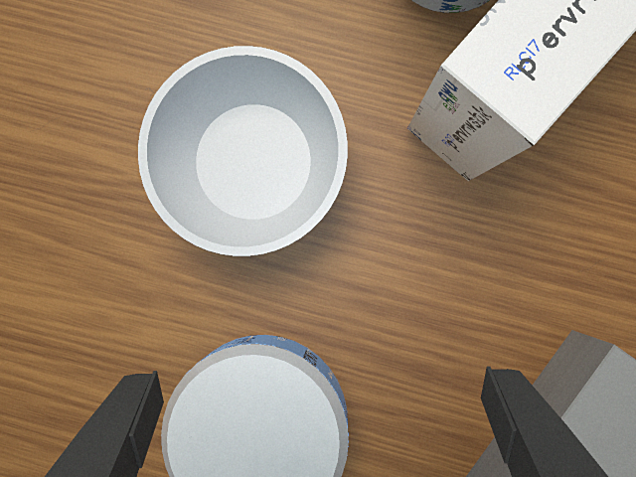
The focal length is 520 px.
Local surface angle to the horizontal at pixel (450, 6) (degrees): 90 deg
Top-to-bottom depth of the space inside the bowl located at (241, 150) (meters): 0.03 m
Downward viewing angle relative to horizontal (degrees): 87 deg
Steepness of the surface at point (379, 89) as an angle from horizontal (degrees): 0 deg
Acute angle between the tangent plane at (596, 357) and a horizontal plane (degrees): 90 deg
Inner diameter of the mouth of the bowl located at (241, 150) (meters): 0.09 m
